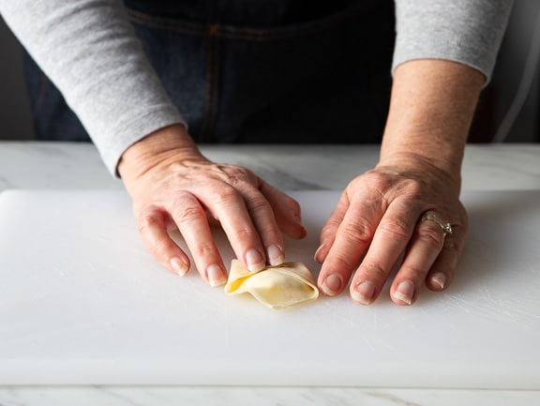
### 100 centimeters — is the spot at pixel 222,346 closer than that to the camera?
yes

